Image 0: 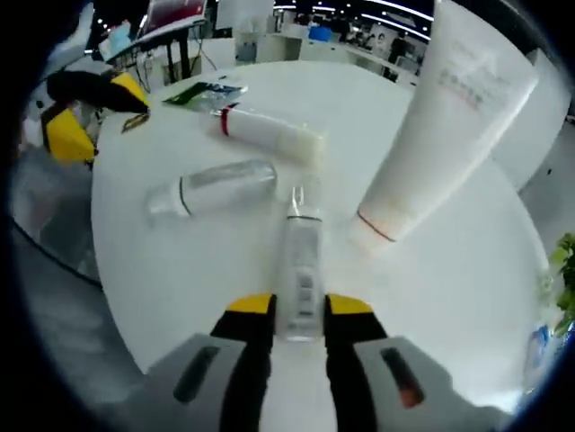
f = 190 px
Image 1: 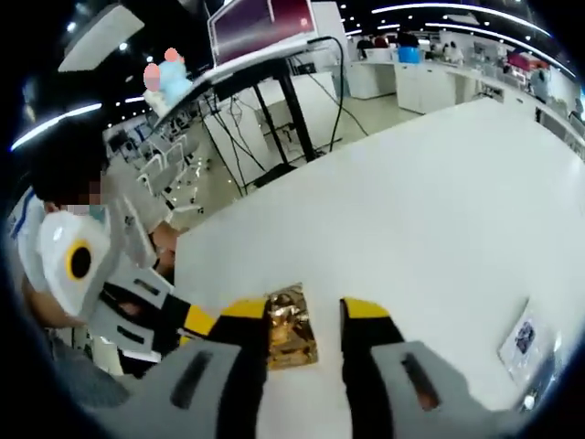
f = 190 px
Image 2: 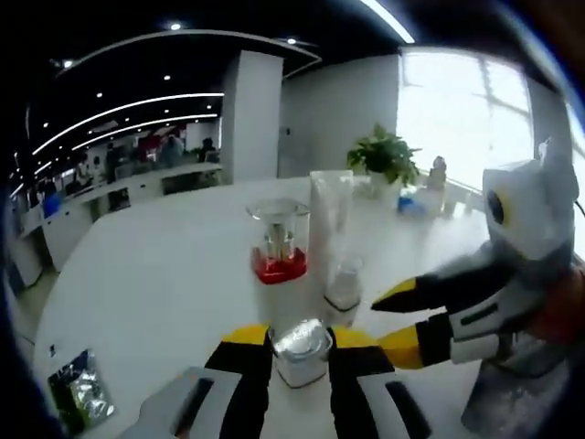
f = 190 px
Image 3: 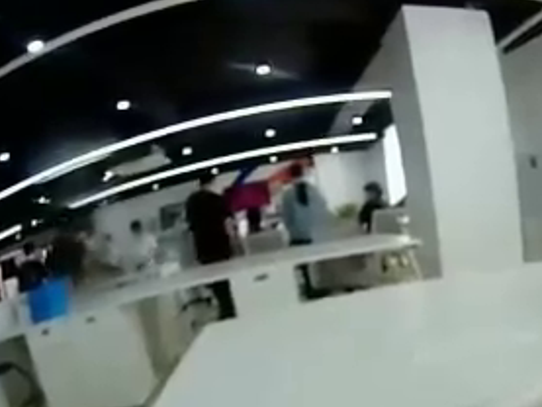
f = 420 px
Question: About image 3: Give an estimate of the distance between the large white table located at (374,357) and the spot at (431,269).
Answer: ~2.409 m

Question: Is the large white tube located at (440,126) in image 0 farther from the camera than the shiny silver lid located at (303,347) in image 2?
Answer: No

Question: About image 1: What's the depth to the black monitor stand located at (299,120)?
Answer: ~0.535 m

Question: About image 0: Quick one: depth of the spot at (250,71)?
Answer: ~0.415 m

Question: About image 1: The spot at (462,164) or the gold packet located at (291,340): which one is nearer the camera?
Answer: The gold packet located at (291,340)

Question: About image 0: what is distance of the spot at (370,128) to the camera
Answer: ~0.291 m

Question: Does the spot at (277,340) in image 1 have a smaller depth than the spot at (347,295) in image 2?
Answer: Yes

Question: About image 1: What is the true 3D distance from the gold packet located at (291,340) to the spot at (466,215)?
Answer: ~0.199 m

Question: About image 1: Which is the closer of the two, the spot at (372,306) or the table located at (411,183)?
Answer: The spot at (372,306)

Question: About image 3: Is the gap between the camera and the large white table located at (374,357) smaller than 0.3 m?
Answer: No

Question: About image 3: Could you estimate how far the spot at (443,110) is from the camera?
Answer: ~2.664 m

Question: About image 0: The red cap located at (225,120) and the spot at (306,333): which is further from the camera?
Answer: The red cap located at (225,120)

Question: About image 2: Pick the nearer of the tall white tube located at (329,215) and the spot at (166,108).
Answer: The tall white tube located at (329,215)

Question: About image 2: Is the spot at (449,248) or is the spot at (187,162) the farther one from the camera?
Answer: The spot at (187,162)

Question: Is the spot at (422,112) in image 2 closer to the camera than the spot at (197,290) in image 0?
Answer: No

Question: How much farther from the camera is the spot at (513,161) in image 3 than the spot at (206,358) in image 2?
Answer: 2.449 m

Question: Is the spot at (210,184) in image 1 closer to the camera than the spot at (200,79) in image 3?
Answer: Yes

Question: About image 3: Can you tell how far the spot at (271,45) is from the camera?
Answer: ~3.730 m

